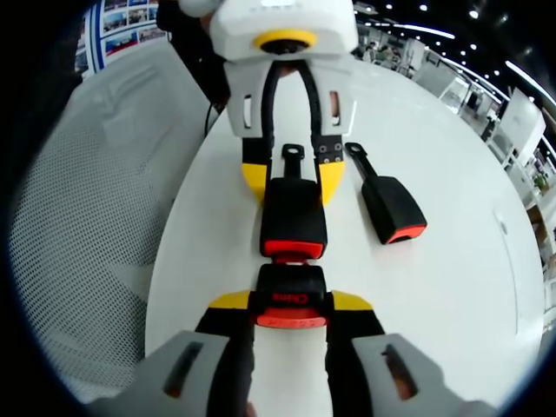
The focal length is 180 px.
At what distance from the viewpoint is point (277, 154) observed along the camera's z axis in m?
0.227

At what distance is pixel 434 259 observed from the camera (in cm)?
15.0

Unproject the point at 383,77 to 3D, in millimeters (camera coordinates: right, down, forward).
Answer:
(528, -715, 668)

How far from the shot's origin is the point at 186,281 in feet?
0.445

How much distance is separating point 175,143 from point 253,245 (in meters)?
0.184

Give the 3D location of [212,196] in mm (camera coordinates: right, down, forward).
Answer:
(-76, -17, 186)

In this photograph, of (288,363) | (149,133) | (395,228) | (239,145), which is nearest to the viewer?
(288,363)

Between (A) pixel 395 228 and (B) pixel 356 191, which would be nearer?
(A) pixel 395 228

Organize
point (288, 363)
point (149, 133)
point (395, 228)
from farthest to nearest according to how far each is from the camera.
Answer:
point (149, 133)
point (395, 228)
point (288, 363)

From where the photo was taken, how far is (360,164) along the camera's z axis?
0.706 feet

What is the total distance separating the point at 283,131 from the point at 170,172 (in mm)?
173

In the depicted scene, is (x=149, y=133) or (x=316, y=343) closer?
(x=316, y=343)

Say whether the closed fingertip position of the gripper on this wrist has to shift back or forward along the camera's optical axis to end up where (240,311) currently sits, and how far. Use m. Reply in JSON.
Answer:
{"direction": "back", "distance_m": 0.045}

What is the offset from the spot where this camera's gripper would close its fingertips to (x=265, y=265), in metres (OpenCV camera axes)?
(-0.018, -0.023, 0.006)

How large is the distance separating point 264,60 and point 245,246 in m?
0.148

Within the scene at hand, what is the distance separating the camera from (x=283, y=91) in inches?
14.37

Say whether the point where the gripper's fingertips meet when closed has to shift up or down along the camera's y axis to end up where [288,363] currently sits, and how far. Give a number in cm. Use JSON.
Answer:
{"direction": "down", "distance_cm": 5.2}

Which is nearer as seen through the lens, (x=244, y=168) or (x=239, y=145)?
(x=244, y=168)

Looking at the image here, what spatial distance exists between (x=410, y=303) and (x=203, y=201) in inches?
9.14

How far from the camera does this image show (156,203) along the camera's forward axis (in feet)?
0.605

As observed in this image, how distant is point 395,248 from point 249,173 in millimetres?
158

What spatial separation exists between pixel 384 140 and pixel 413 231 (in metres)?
0.197

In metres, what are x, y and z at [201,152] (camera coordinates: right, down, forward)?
(-0.114, -0.084, 0.228)

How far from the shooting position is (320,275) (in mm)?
125

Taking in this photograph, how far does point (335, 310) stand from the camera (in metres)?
0.083

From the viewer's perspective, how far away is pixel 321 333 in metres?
0.118

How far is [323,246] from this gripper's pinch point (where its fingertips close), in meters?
0.045
